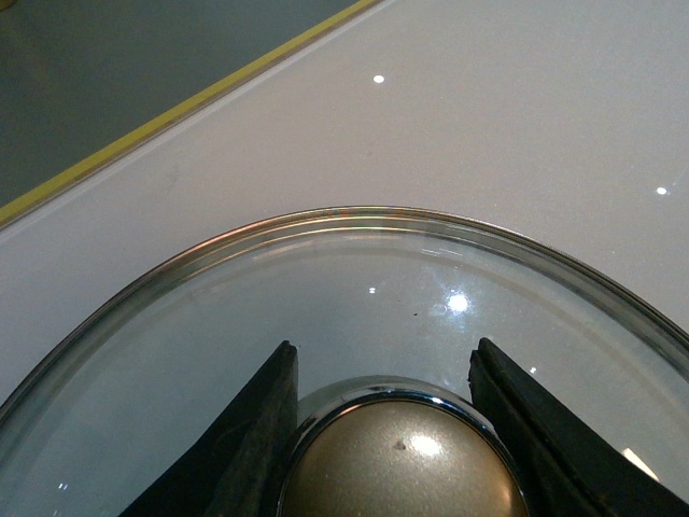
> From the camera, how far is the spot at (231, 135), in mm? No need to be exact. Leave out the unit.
238
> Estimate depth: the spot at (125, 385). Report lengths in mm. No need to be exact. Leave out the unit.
157
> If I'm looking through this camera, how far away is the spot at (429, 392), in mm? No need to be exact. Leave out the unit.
79
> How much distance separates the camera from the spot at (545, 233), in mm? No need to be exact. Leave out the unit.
186
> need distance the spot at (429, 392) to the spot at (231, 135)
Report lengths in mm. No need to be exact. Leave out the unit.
201
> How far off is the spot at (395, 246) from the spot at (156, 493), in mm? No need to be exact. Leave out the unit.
140
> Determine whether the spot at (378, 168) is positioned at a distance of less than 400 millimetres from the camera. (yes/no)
yes
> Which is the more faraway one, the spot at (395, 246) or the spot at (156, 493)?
spot at (395, 246)
